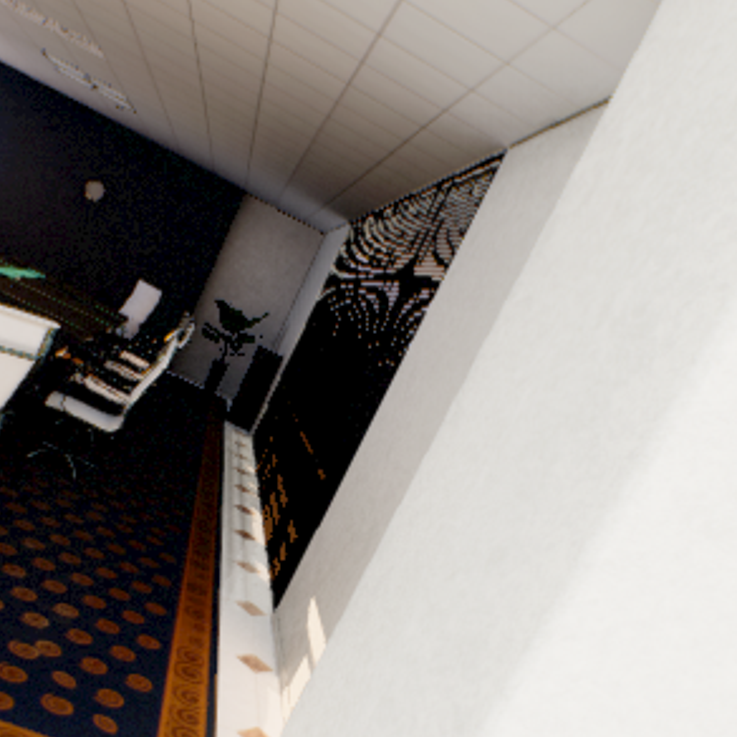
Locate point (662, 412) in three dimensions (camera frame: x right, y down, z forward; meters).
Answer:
(0.45, 0.08, 1.27)

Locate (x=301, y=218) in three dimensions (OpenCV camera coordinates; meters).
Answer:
(-1.04, -2.13, 12.81)

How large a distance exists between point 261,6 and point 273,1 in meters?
0.19

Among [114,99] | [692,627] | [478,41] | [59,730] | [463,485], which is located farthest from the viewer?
[114,99]

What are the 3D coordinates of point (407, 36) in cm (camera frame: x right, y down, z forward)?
(16, -141, 394)

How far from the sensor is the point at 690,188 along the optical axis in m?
1.57

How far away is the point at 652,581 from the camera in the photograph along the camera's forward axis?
129 centimetres

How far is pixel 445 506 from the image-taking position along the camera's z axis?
1.91 metres

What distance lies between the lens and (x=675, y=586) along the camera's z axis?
50.9 inches

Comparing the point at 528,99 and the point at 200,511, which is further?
the point at 200,511

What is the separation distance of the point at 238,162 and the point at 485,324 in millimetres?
7384

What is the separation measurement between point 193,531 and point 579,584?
4772 millimetres

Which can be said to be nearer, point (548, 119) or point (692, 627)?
point (692, 627)

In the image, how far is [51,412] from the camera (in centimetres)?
703

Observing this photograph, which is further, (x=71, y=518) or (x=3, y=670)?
(x=71, y=518)

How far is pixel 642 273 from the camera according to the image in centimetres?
157

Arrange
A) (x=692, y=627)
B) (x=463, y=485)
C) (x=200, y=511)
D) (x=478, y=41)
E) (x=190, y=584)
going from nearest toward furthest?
(x=692, y=627) < (x=463, y=485) < (x=478, y=41) < (x=190, y=584) < (x=200, y=511)

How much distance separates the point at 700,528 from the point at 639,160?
879mm

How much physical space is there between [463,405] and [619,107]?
79 centimetres

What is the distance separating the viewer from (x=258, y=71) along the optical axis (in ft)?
19.0

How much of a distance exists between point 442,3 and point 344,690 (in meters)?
2.67

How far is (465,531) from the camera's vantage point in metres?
1.73

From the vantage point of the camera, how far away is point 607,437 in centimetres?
138
